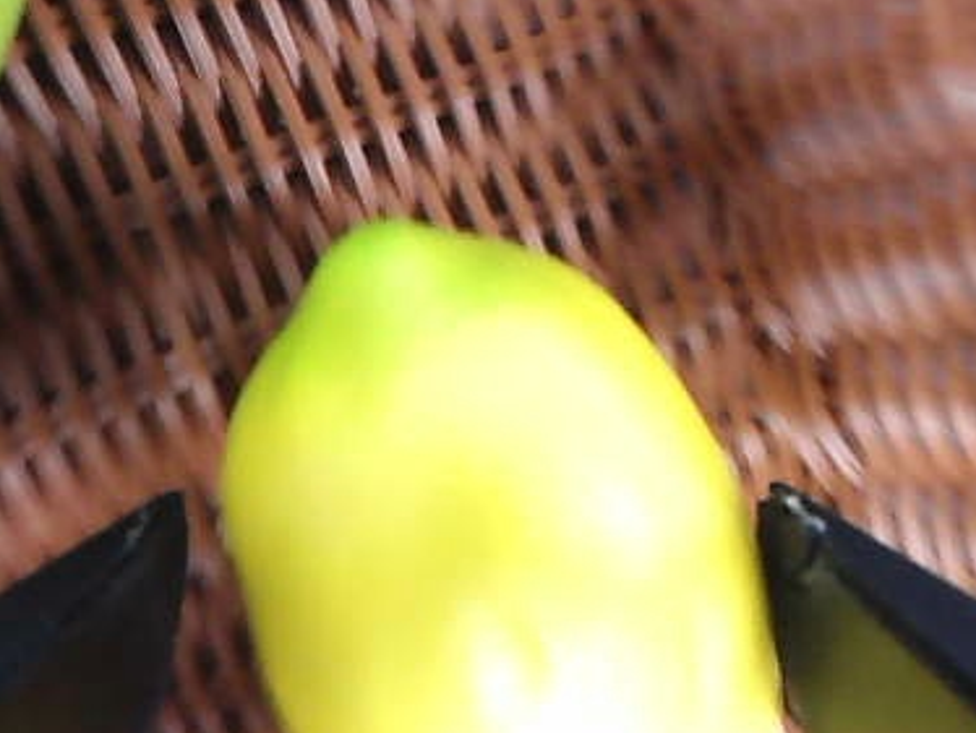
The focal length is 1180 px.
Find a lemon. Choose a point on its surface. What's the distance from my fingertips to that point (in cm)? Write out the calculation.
Where the fingertips would meet: pixel (475, 527), depth ~ 13.3 cm
Lemon: pixel (497, 575), depth ~ 11.2 cm
Forward = object depth - fingertip depth = 11.2 - 13.3 = -2.1 cm
Right of the fingertips ~ 0.2 cm
Down from the fingertips ~ 0.0 cm
Total distance = sqrt(forward**2 + right**2 + down**2) = sqrt((-2.1)**2 + 0.2**2 + 0.0**2) = 2.1 cm
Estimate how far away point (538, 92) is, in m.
0.171
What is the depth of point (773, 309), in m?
0.177
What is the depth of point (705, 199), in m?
0.176
